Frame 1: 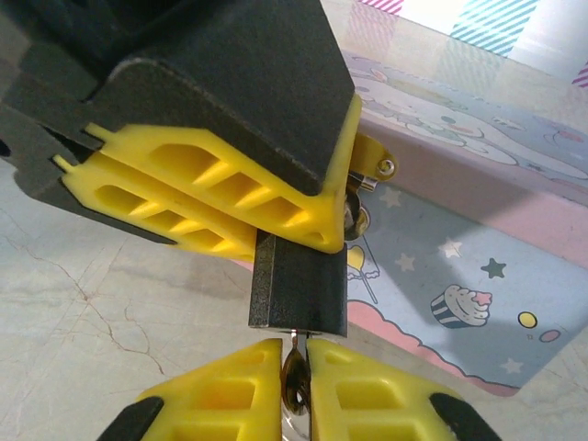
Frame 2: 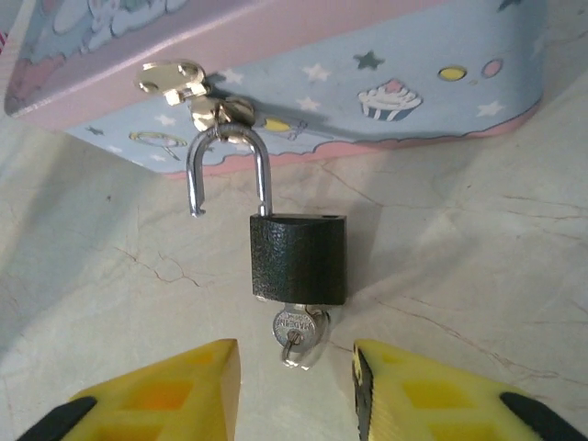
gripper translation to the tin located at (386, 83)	0.02 metres right, 0.06 metres up and 0.03 metres forward
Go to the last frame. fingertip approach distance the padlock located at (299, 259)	0.03 metres
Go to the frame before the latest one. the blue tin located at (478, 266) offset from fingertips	0.06 metres right, 0.01 metres up and 0.03 metres forward
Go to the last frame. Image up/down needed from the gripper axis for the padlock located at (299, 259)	up
